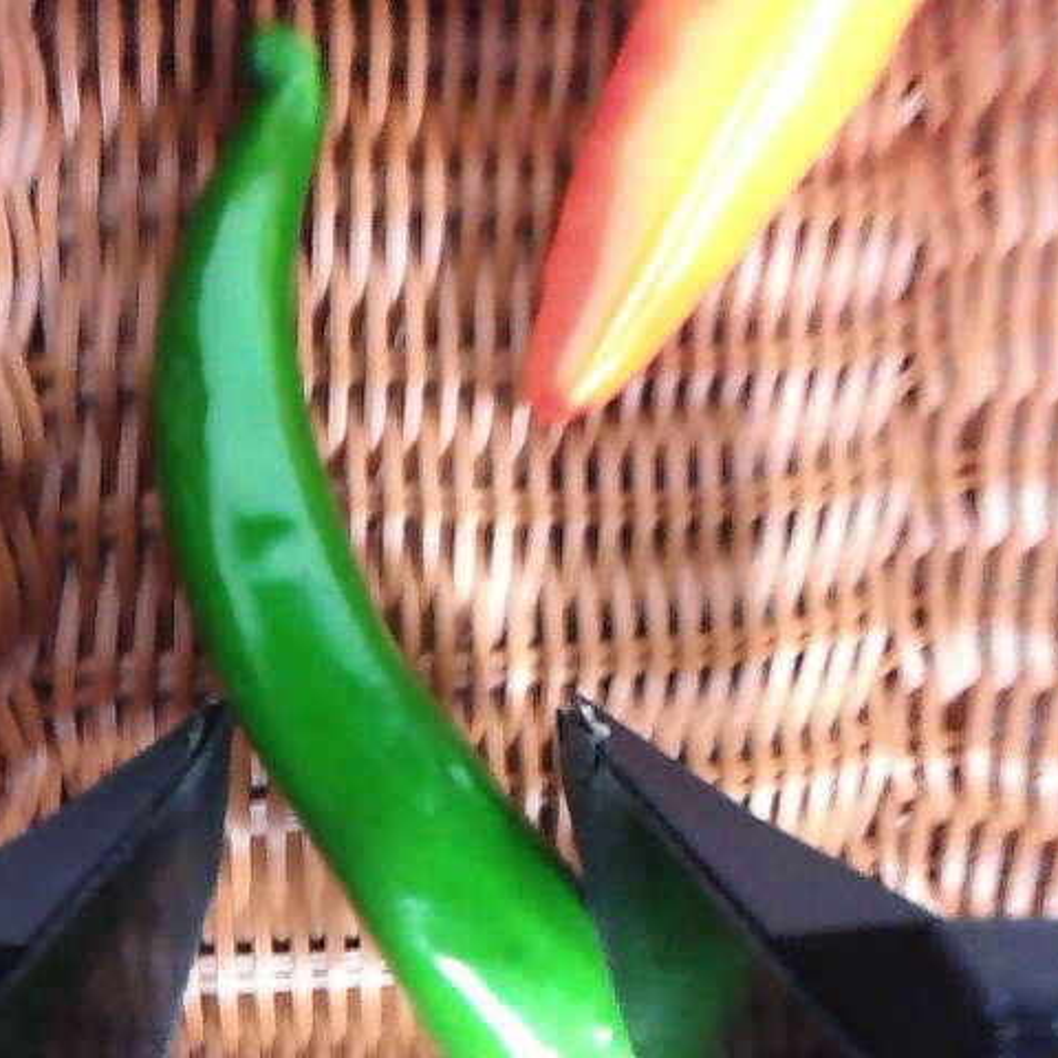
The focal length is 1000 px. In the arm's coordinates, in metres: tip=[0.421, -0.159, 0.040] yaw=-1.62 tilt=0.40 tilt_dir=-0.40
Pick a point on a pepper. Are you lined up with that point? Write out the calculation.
Pepper: pixel (318, 640)
Spot straight below the gripper: (397, 732)
Error right in the image ≈ -0.012 m
Error up in the image ≈ 0.013 m
Image right, in the arm's axes = (cos(yaw), sin(yaw)) = (cos(-1.62), sin(-1.62)) = (-0.049, -0.999)
Image up, in the arm's axes = (-sin(yaw), cos(yaw)) = (0.999, -0.049)
Move = error right * image right + error up * image up = -0.012 * (-0.049, -0.999) + 0.013 * (0.999, -0.049) = (0.014, 0.011) m
New position = tip + move = (0.421, -0.159) + (0.014, 0.011) = (0.435, -0.148) m
Distance to move = sqrt(0.014^2 + 0.011^2) = 0.018 m
Lined up (within 0.02 m)? 0.018 < 0.02, so yes
